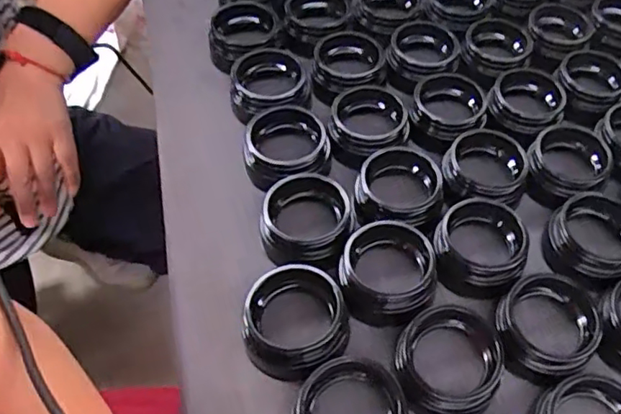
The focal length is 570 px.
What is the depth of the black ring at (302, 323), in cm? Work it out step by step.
Edge pixels: (296, 265), (296, 382)
Physical size: about 7.4 cm
Size in the image = 382 - 265 = 117 px
Distance = focal length * physical size / size in the image = 570 * 7.4 / 117 = 36.1 cm
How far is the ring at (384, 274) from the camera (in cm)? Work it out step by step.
Edge pixels: (387, 221), (387, 325)
Physical size: about 7.0 cm
Size in the image = 325 - 221 = 104 px
Distance = focal length * physical size / size in the image = 570 * 7.0 / 104 = 38.4 cm
